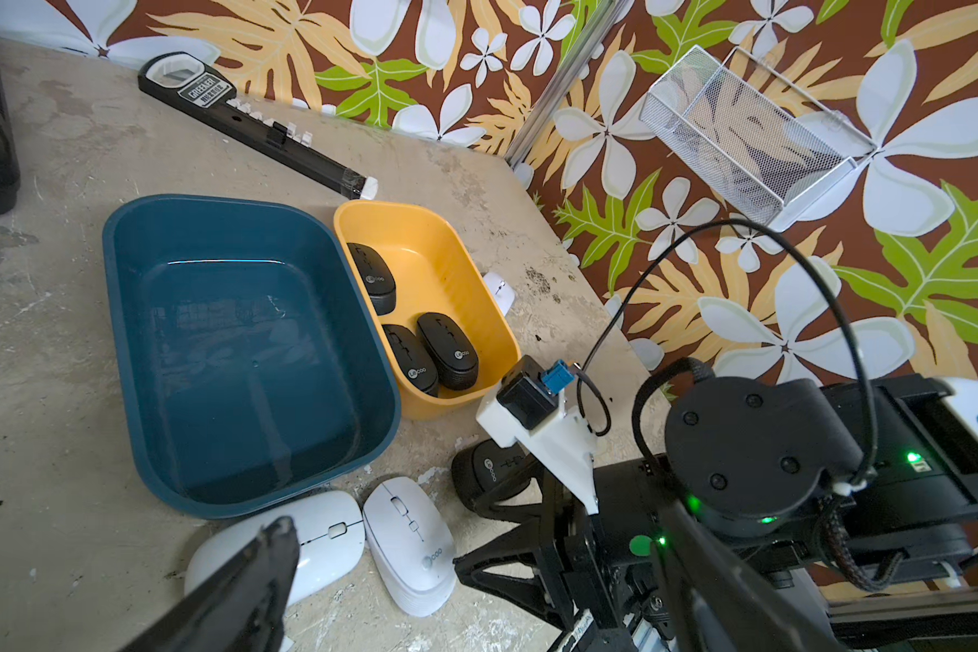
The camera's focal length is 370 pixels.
Which horizontal direction in the frame leads the blue bin at pixel (263, 404) to the white mouse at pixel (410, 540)?
a: right
b: left
a
Is it the white mice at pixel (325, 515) or the yellow box at pixel (414, 238) that is closer to the gripper's fingertips?
a: the yellow box
b: the white mice
b
To drag the blue bin at pixel (263, 404) across to the yellow box at pixel (414, 238), does it go up or down in the image?
a: up
b: down
a
If we drive the gripper forward 9.8 centimeters, do the fingertips stop short of the point where they'd be even with the blue bin at pixel (263, 404)?
a: No
b: Yes
b
